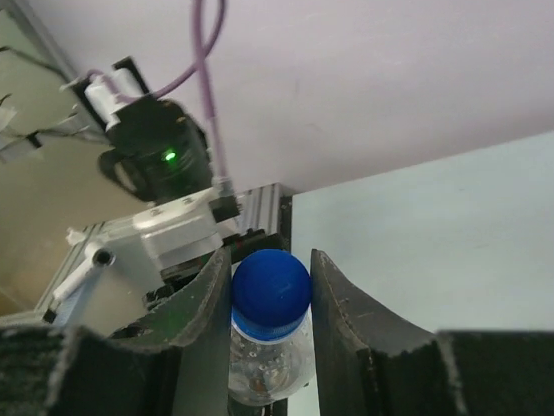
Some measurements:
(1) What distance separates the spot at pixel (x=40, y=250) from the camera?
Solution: 1.359 meters.
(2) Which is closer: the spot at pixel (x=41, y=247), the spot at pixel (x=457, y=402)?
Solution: The spot at pixel (x=457, y=402).
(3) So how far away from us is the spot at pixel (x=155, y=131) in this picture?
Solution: 0.281 meters.
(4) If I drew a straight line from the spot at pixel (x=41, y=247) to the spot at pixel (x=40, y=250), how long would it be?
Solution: 0.021 meters.
